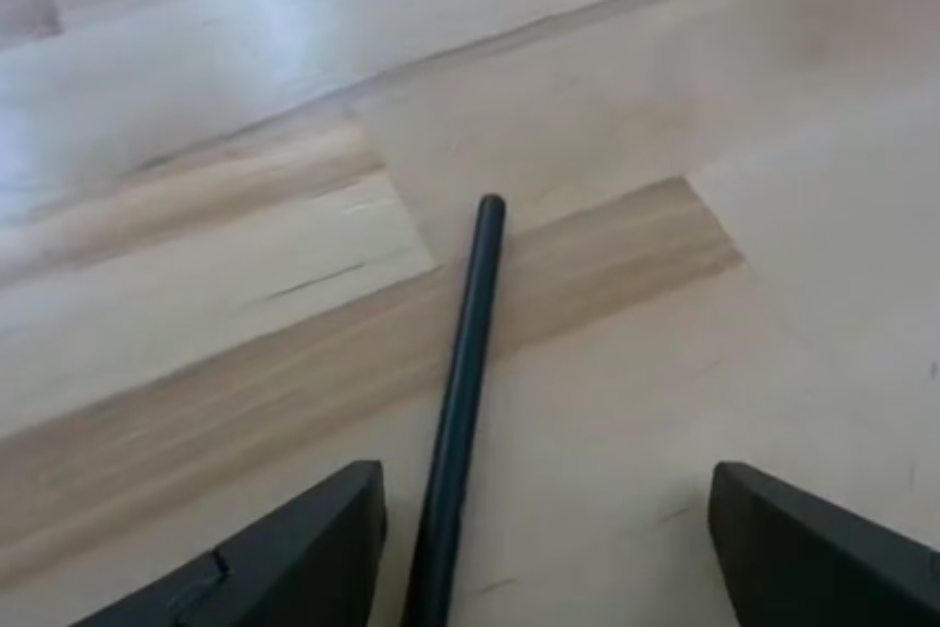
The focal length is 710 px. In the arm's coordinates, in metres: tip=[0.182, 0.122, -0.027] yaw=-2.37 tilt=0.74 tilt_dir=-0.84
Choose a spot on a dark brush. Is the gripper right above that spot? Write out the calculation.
Dark brush: at (454, 439)
Going straight down, the gripper lands at: (553, 491)
Error right in the picture ~ -0.015 m
Error up in the picture ~ 0.003 m
Picture right, in the arm's axes = (cos(yaw), sin(yaw)) = (cos(-2.37), sin(-2.37)) = (-0.717, -0.697)
Picture up, in the arm's axes = (-sin(yaw), cos(yaw)) = (0.697, -0.717)
Move = error right * picture right + error up * picture up = -0.015 * (-0.717, -0.697) + 0.003 * (0.697, -0.717) = (0.013, 0.008) m
Target = tip + move = (0.182, 0.122) + (0.013, 0.008) = (0.195, 0.130) m
Length of the move = sqrt(0.013**2 + 0.008**2) = 0.015 m
Lined up (within 0.02 m)? 0.015 < 0.02, so yes
